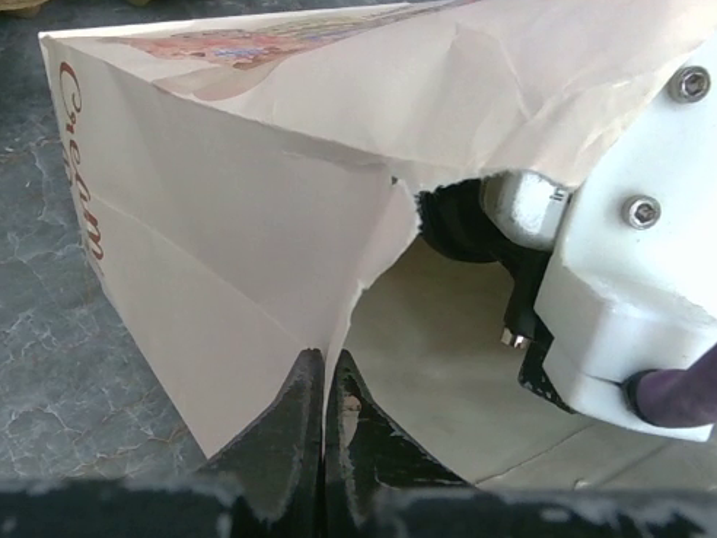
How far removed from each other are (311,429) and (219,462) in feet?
0.056

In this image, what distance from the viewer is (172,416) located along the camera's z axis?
0.316m

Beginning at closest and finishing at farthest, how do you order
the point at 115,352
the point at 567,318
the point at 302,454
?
the point at 302,454, the point at 567,318, the point at 115,352

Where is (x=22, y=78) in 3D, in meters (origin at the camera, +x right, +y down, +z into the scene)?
(-0.186, -0.105, 0.342)

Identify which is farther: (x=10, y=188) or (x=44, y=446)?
(x=10, y=188)

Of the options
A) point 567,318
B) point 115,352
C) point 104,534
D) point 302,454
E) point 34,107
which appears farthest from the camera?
point 34,107

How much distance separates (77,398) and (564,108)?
0.280 meters

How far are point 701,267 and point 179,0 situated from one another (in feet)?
1.223

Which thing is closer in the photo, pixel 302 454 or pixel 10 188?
pixel 302 454

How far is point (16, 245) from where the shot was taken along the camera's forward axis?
0.314 metres

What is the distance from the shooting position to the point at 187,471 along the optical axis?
0.311 meters

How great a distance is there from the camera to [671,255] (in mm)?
104

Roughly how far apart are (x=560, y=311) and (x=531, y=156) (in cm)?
2.8

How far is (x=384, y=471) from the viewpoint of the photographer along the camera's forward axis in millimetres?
80

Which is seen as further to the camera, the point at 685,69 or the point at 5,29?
the point at 5,29

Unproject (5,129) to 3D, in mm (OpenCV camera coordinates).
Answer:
(-189, -75, 330)

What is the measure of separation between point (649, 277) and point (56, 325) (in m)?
0.287

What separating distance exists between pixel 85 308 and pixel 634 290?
11.13 inches

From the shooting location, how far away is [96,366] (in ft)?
1.017

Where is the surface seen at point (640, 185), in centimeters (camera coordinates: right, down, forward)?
(4.6, -1.4, 10.5)

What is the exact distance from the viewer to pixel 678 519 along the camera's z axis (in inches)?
1.31

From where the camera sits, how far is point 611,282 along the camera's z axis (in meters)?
0.104

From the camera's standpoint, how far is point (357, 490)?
72mm
